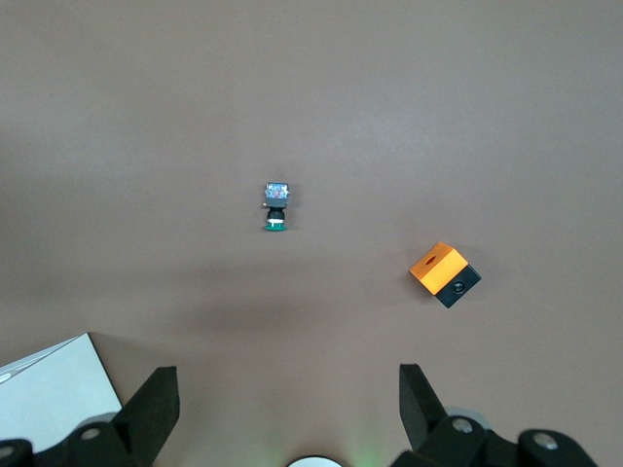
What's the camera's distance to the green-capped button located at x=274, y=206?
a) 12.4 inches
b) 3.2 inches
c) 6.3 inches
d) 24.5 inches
d)
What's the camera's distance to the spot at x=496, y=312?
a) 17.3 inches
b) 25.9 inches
b)
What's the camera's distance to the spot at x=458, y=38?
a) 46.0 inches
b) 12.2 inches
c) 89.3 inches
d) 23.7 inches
d)
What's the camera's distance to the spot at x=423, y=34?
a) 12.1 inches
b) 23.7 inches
b)
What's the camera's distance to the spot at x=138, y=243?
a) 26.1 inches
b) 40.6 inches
a)
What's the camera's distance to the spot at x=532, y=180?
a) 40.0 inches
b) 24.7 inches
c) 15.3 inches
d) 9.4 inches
b)
